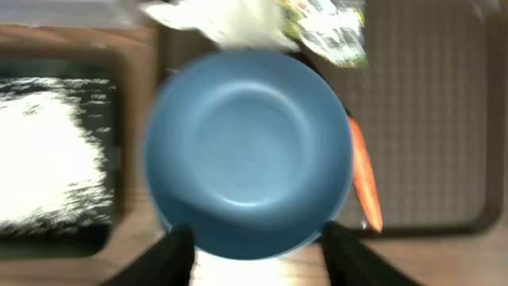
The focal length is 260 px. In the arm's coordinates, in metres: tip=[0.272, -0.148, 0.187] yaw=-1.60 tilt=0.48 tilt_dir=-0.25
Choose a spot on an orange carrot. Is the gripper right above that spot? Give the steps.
Orange carrot: pixel (363, 179)
Where the gripper would land: (235, 175)
Offset right in the picture ≈ 0.139 m
Offset up in the picture ≈ -0.003 m
Picture right, in the arm's axes = (cos(yaw), sin(yaw)) = (cos(-1.60), sin(-1.60)) = (-0.029, -1.000)
Picture up, in the arm's axes = (-sin(yaw), cos(yaw)) = (1.000, -0.029)
Move = offset right × picture right + offset up × picture up = 0.139 × (-0.029, -1.000) + (-0.003) × (1.000, -0.029) = (-0.007, -0.139) m
New position = tip + move = (0.272, -0.148) + (-0.007, -0.139) = (0.265, -0.287) m
Distance to move = √((-0.007)² + (-0.139)²) = 0.139 m
Lined up (within 0.02 m)? 0.139 ≥ 0.02, so no
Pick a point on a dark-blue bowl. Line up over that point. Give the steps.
Dark-blue bowl: pixel (248, 155)
Where the gripper would land: (235, 175)
Offset right in the picture ≈ 0.013 m
Offset up in the picture ≈ 0.022 m
Picture right, in the arm's axes = (cos(yaw), sin(yaw)) = (cos(-1.60), sin(-1.60)) = (-0.029, -1.000)
Picture up, in the arm's axes = (-sin(yaw), cos(yaw)) = (1.000, -0.029)
Move = offset right × picture right + offset up × picture up = 0.013 × (-0.029, -1.000) + 0.022 × (1.000, -0.029) = (0.022, -0.014) m
New position = tip + move = (0.272, -0.148) + (0.022, -0.014) = (0.294, -0.162) m
Distance to move = √(0.022² + (-0.014)²) = 0.026 m
Lined up before moving (within 0.02 m)? 0.026 ≥ 0.02, so no
